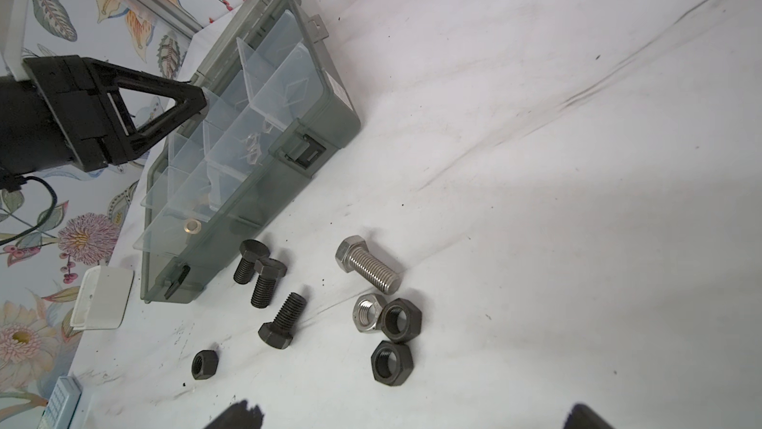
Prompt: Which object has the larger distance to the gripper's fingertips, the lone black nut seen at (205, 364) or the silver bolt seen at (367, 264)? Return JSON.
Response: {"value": "lone black nut"}

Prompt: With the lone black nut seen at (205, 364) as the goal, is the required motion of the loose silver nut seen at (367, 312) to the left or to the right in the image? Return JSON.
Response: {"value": "left"}

